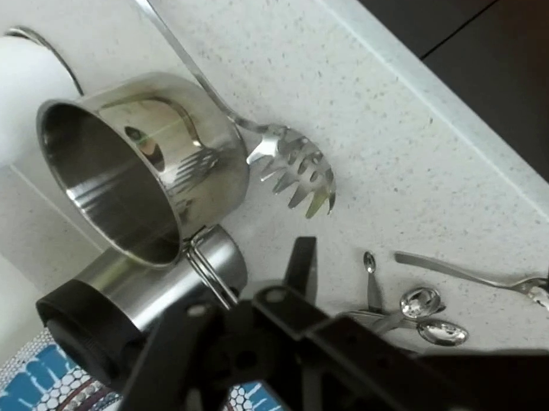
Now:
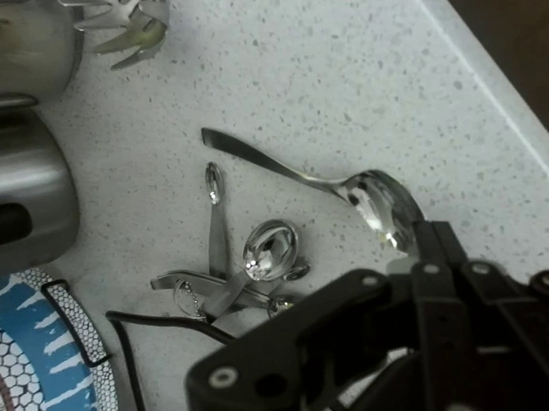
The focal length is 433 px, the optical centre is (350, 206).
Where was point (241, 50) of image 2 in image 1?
[385, 192]
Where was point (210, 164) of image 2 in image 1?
[367, 252]
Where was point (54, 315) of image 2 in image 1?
hidden
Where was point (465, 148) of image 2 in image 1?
[544, 251]
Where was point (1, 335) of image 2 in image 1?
hidden
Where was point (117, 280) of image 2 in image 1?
hidden
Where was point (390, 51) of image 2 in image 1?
[493, 202]
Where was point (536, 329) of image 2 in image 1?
on the gripper
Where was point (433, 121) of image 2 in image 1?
[523, 237]
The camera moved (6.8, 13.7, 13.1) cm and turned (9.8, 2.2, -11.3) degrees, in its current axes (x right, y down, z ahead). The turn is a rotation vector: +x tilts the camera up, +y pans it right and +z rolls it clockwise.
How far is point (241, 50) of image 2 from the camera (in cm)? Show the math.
In image 1: (385, 192)
Lens distortion: small
Without the rotation = (385, 192) rotated by (-9.8, -2.2, 11.3) degrees = (363, 272)
Parallax in y = 272 - 50 = 222 px
Pixels from centre = 272 - 206 = 66 px
Depth = (focal length * move down - pixels from centre * move ahead) / parallax = (433 * 13.7 - 66 * 13.1) / 222 = (5932.1 - 864.6) / 222 = 5067.5 / 222 = 22.8 cm
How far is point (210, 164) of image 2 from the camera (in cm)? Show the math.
In image 1: (367, 252)
Lens distortion: small
Without the rotation = (367, 252) rotated by (-9.8, -2.2, 11.3) degrees = (334, 329)
Parallax in y = 329 - 164 = 165 px
Pixels from centre = 329 - 206 = 123 px
Depth = (focal length * move down - pixels from centre * move ahead) / parallax = (433 * 13.7 - 123 * 13.1) / 165 = (5932.1 - 1611.3) / 165 = 4320.8 / 165 = 26.2 cm
